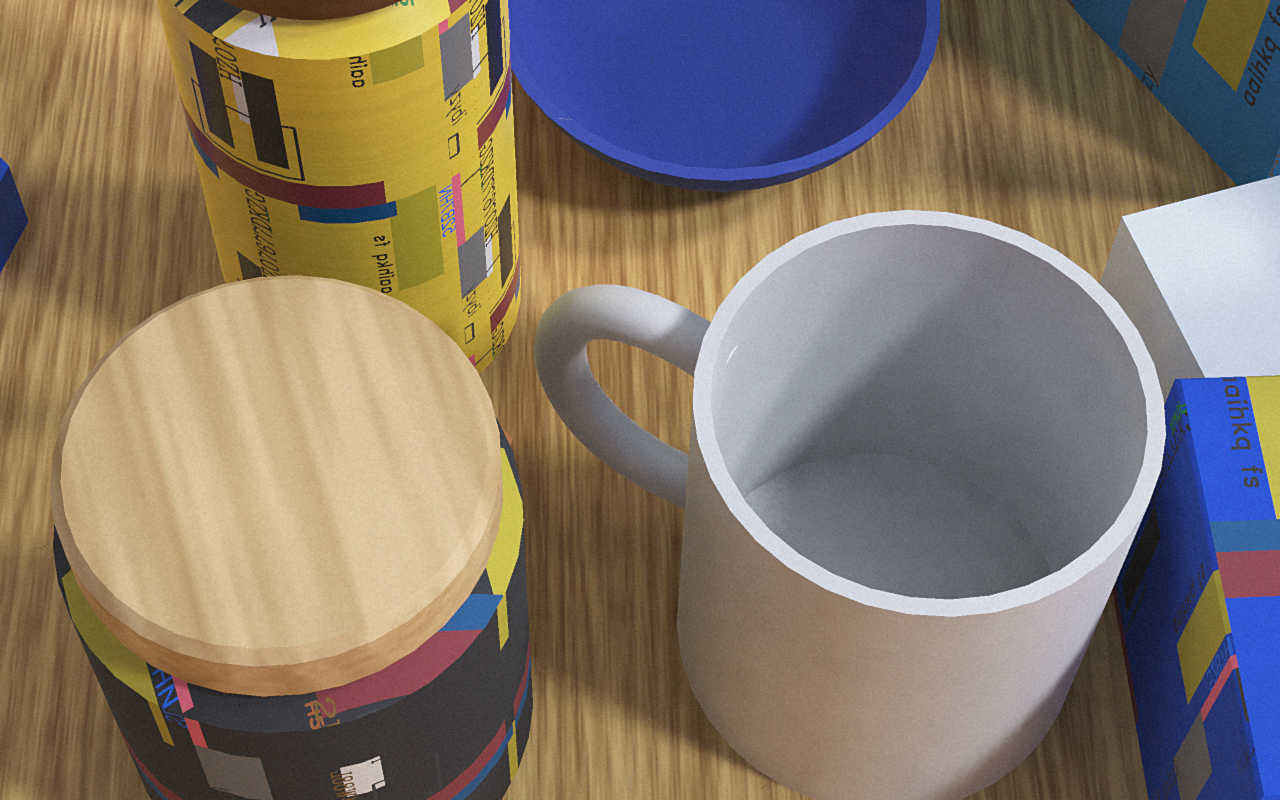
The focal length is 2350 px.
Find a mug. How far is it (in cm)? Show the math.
Pixel: (890, 476)
Edges: (679, 587), (1149, 355)
Span in the image = sqrt((1149 - 679)**2 + (587 - 355)**2) = 524 px
Physical span ~ 9.7 cm
Depth = focal length * physical span / span in the image = 2350 * 9.7 / 524 = 43.5 cm
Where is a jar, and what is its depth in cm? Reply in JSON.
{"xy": [297, 550], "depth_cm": 35.9}
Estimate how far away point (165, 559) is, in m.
0.358
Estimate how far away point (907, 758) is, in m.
0.423
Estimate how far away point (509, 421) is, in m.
0.489
